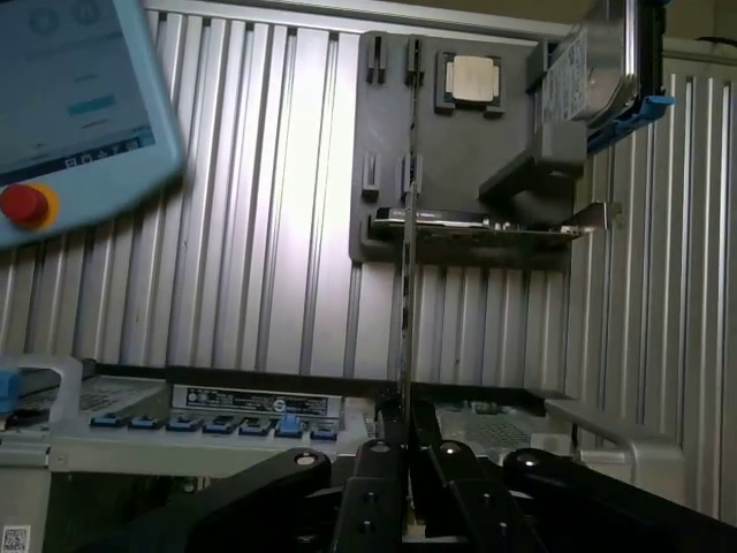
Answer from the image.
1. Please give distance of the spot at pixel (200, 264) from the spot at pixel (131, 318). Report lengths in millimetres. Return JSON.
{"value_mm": 75}
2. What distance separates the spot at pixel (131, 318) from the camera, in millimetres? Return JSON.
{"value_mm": 393}
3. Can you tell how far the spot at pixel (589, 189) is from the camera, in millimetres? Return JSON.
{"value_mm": 435}
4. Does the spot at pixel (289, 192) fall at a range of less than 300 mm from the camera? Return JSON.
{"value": false}
